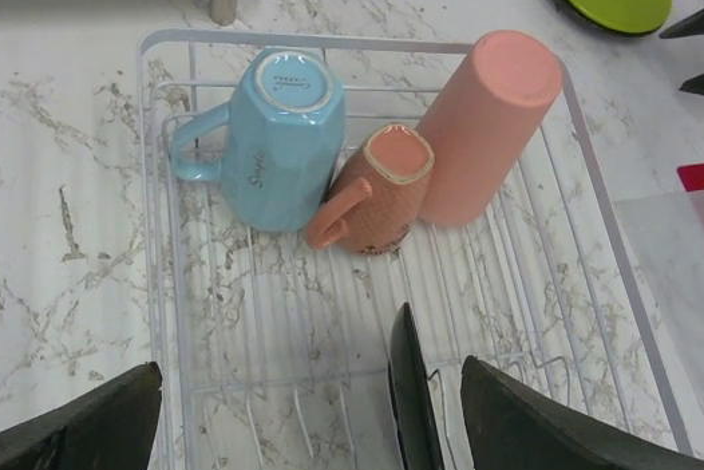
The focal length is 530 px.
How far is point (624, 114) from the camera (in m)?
0.546
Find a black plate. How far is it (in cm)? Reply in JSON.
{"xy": [407, 371], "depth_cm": 26.6}
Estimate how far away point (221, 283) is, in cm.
39.9
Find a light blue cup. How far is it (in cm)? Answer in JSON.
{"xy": [285, 117], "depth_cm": 30.0}
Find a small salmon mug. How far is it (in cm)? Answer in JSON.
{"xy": [378, 193], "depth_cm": 33.9}
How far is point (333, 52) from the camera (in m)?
0.492
